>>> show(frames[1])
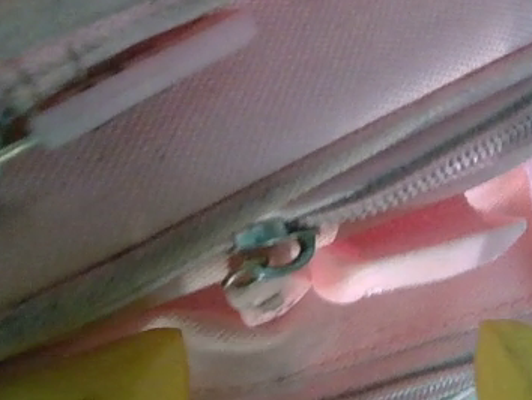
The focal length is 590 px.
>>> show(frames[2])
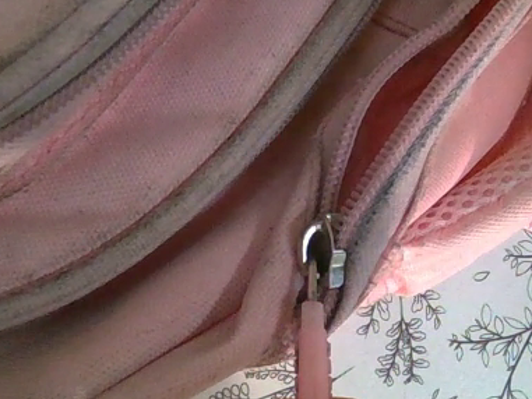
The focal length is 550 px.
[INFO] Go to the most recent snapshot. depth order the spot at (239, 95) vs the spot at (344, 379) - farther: The spot at (344, 379)
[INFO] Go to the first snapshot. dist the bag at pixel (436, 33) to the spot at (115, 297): 59 millimetres
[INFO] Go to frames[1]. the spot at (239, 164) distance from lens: 81 millimetres
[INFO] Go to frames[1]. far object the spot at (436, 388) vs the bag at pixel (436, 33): The spot at (436, 388)
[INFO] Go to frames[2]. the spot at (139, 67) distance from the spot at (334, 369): 87 millimetres
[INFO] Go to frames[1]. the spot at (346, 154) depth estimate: 83 millimetres
